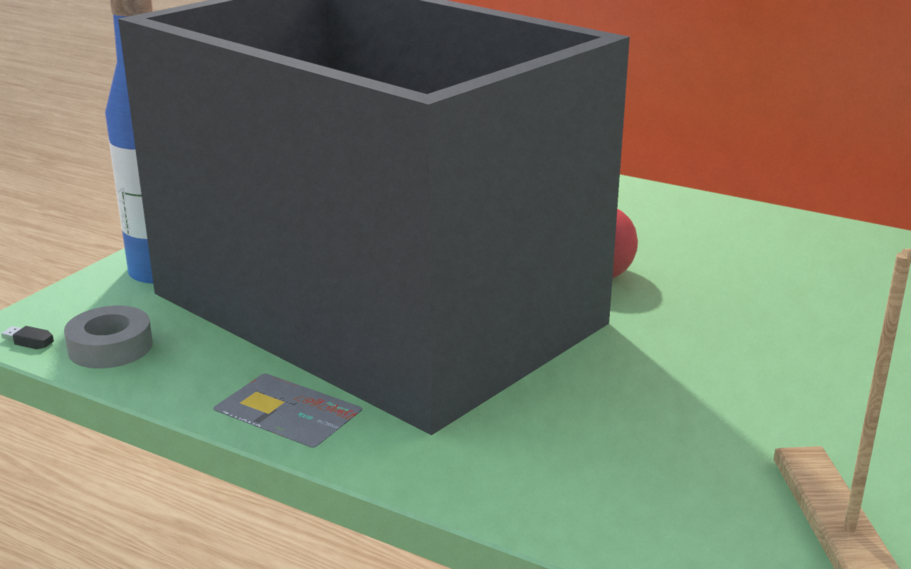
Input: Say which is nearer to the lens: the card at 288,410 or pixel 156,6.
Output: The card at 288,410
Input: Say which is nearer to the lens: pixel 730,149 or pixel 238,304.
Output: Pixel 238,304
Input: Say which is nearer to the lens: the plug at 28,336 or pixel 600,513.
Output: Pixel 600,513
Input: Guess how far pixel 815,364 is from the lens.
Output: 80.2 cm
Input: depth of pixel 510,346
Output: 76.0 cm
Input: What's the depth of pixel 558,25 in this frame?
Output: 78.5 cm
Input: what is distance between the plug at 28,336 and pixel 730,149
Output: 75.8 cm
Input: How far do you reckon pixel 600,513 is from the card at 288,410?
Output: 22.2 cm
